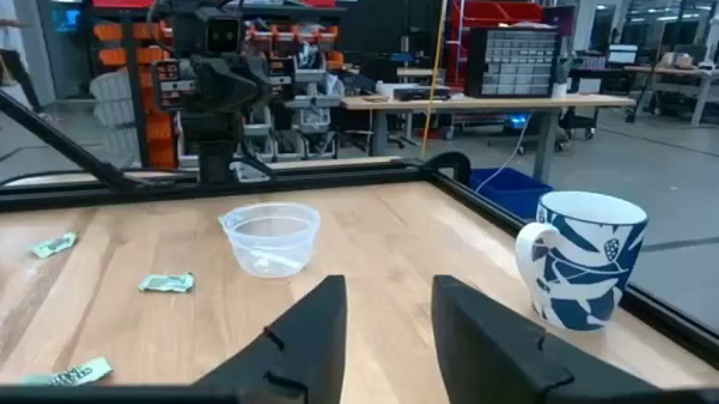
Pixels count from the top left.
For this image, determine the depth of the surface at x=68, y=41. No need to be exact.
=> 4.6 m, roughly.
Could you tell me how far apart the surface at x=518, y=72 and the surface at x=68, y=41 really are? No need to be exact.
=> Approximately 4.5 m.
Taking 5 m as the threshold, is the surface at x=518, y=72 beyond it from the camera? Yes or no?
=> no
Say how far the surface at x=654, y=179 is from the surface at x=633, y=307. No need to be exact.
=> Approximately 3.8 m.
